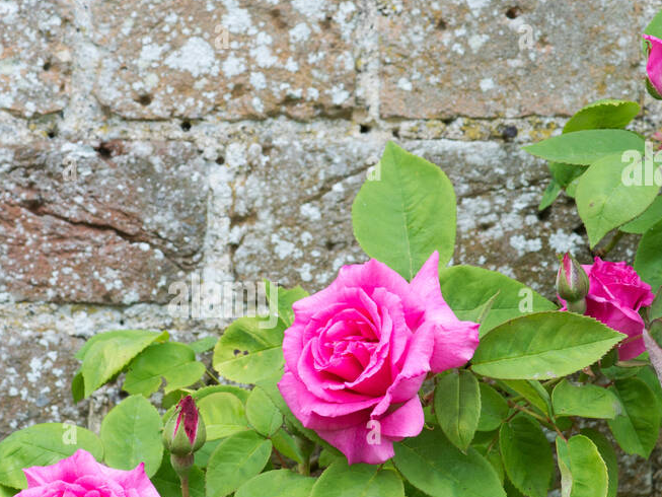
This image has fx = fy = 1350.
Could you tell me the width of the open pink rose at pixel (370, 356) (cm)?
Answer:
approximately 7.3 cm
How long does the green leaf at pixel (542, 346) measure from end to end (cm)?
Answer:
approximately 5.2 cm
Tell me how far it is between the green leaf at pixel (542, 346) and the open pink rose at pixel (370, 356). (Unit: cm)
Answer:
approximately 6.4 cm
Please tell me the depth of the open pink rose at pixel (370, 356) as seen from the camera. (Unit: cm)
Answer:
approximately 44.9 cm
